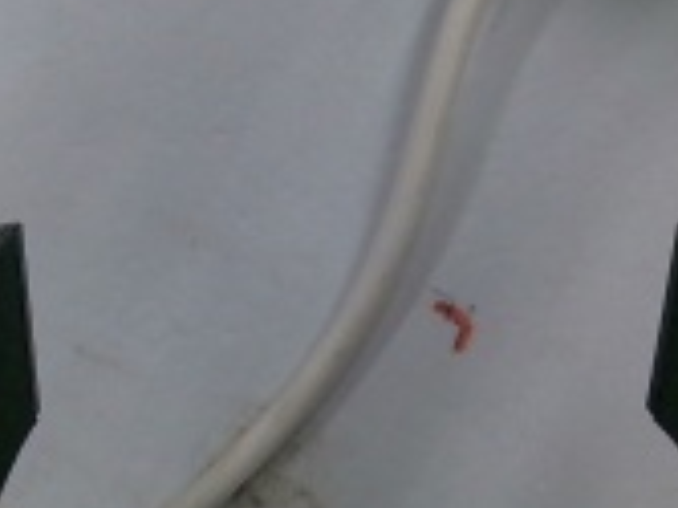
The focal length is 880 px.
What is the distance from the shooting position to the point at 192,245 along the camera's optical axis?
18.8 cm

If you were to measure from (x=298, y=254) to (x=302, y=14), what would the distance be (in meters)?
0.051

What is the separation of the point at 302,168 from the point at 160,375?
5.4 centimetres

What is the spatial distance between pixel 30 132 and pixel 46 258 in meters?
0.028

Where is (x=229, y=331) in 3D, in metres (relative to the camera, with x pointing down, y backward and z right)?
(0.017, -0.188, -0.024)

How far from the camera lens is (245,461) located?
0.183 m

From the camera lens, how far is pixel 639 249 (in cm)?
18.7

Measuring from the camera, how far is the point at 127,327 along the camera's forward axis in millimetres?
188

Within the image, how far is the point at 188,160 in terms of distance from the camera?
0.621ft

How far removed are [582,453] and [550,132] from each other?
0.067m

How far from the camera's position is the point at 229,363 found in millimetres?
187

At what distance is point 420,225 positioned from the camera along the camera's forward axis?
7.25 inches

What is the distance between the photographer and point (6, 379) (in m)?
0.098

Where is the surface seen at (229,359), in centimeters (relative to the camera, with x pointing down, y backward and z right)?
(2.3, -18.7, -2.4)

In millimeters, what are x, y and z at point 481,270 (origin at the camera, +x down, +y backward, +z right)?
(3, -187, 29)

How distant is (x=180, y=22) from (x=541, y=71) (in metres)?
0.078

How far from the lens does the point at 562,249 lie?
187 millimetres
